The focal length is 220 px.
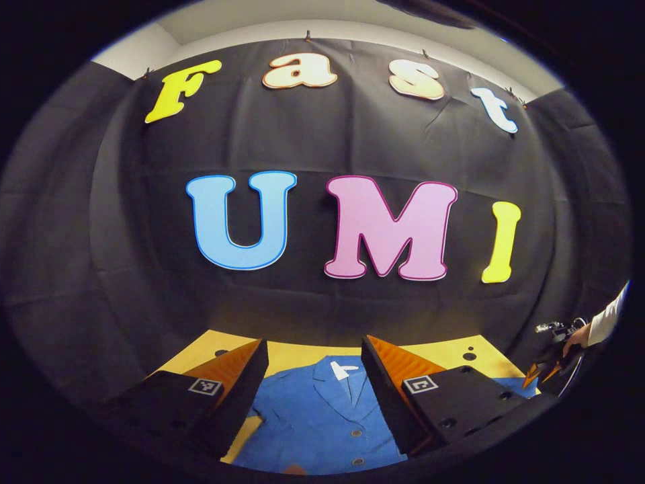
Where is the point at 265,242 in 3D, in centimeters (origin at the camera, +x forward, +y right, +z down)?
(60.2, -16.5, 0.0)

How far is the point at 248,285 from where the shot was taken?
0.645 m

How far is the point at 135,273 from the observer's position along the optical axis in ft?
1.866

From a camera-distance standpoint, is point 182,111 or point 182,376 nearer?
point 182,376

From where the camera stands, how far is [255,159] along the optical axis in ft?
1.834

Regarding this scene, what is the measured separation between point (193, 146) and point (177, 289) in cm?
58.4

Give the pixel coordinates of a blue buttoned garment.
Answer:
[322, 417]

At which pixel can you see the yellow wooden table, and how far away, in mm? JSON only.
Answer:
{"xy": [440, 349], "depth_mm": 643}

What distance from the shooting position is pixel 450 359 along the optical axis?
575 millimetres

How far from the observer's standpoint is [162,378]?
57 millimetres

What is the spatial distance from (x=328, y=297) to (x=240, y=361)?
22.22 inches

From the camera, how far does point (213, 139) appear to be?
1.788 feet

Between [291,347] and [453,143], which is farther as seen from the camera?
[291,347]

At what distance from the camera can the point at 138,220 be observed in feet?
1.893

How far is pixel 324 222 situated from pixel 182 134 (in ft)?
1.981

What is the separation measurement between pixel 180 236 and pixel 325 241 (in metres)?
0.482

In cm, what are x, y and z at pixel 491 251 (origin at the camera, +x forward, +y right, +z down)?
(57.6, 58.5, 3.1)

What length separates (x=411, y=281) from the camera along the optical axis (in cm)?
61.6

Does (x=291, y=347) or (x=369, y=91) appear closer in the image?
(x=369, y=91)
